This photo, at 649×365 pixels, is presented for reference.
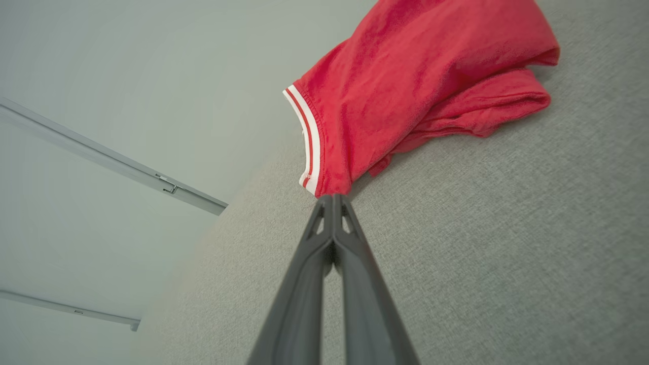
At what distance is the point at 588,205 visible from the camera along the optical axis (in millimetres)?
114

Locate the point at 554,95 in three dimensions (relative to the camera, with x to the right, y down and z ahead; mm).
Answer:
(136, -51, 143)

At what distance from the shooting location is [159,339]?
1.376 ft

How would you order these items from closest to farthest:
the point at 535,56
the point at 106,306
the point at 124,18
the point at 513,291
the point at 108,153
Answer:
the point at 513,291 → the point at 535,56 → the point at 124,18 → the point at 108,153 → the point at 106,306

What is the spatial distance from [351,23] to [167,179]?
2.291 feet

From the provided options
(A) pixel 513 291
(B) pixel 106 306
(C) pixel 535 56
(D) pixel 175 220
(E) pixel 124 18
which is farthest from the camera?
(B) pixel 106 306

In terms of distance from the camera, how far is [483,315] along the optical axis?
128 mm

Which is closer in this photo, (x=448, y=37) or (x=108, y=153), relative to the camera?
(x=448, y=37)

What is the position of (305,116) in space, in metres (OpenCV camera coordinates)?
(-0.019, -0.066, 0.256)

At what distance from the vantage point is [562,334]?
0.11m

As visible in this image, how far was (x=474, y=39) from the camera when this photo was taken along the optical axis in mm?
153

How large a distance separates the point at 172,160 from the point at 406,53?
76.7 cm

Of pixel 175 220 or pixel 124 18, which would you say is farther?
pixel 175 220

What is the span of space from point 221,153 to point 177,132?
129 mm

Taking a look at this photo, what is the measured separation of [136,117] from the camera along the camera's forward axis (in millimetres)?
648

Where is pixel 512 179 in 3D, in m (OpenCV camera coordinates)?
(0.107, -0.001, 0.141)

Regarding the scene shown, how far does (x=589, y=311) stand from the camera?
0.10 metres

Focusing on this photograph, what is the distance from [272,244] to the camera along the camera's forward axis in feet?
0.92

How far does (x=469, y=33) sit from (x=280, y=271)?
247 millimetres

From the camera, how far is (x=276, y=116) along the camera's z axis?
2.358 ft

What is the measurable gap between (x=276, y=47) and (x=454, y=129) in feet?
1.83

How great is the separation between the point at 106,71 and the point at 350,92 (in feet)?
2.20

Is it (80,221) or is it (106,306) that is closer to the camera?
(80,221)
